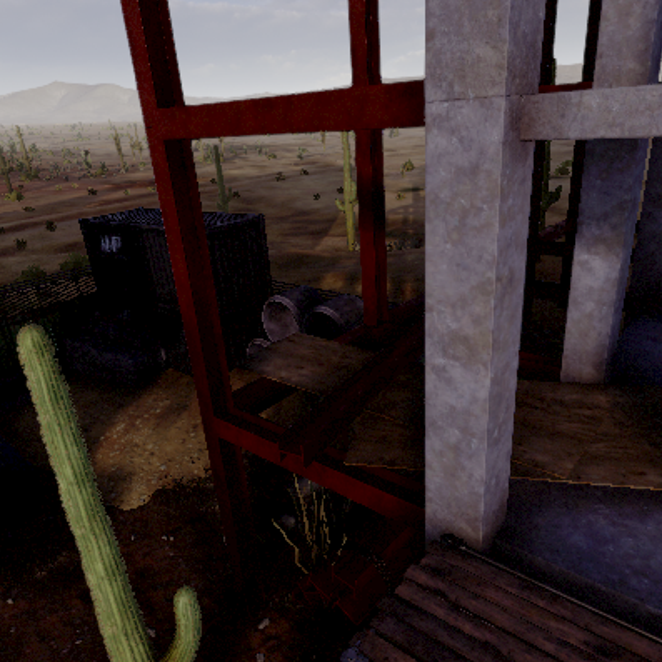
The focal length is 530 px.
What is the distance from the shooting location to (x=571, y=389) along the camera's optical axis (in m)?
7.52

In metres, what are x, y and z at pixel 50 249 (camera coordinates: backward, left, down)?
(-52.89, 27.21, -7.84)

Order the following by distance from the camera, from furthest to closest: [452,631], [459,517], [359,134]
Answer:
[359,134]
[459,517]
[452,631]

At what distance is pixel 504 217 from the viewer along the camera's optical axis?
394 centimetres

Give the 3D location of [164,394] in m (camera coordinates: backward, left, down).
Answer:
(-16.00, 4.97, 1.92)

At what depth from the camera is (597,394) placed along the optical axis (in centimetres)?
733

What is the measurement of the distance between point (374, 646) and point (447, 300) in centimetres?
274

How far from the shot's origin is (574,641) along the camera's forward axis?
3878mm

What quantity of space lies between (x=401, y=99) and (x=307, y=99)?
0.97 meters

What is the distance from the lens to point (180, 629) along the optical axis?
6055 millimetres

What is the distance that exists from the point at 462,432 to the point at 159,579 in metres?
8.02

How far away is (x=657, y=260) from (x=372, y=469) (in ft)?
25.4

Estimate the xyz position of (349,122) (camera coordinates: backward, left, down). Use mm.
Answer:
(-4557, -159, -1743)

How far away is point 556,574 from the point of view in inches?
192

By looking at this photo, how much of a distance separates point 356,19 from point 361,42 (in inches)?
13.4

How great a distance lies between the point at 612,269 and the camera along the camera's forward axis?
7.19 meters

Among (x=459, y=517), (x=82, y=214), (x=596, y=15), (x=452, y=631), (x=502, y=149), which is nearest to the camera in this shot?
(x=502, y=149)

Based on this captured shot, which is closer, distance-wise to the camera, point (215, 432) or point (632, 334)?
point (215, 432)

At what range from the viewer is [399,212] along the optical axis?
5868cm

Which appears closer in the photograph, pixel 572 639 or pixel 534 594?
pixel 572 639

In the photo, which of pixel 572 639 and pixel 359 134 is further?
pixel 359 134

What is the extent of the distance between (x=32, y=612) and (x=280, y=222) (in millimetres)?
51956

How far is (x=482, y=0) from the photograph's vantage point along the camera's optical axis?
3.48m
